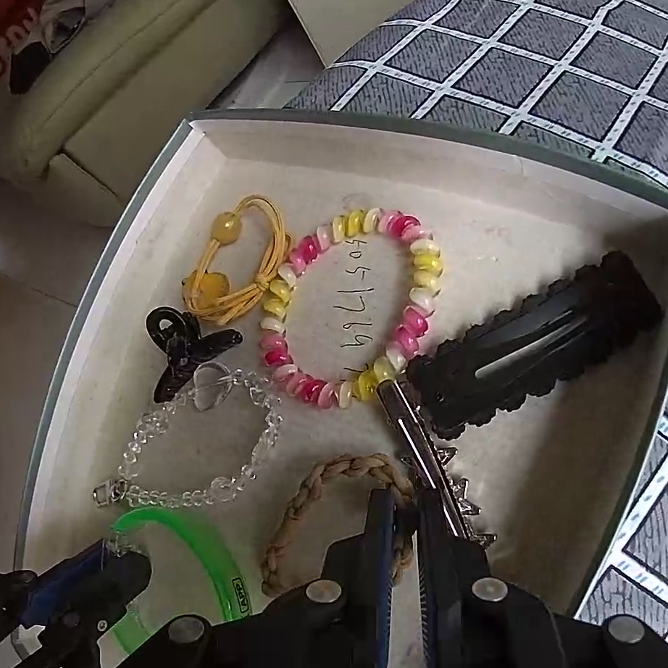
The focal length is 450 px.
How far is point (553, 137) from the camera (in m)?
0.153
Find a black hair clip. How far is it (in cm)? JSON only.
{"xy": [592, 314], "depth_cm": 12.8}
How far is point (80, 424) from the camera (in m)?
0.172
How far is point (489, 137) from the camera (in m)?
0.122
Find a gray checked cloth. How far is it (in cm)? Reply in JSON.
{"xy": [559, 27], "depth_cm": 16.0}
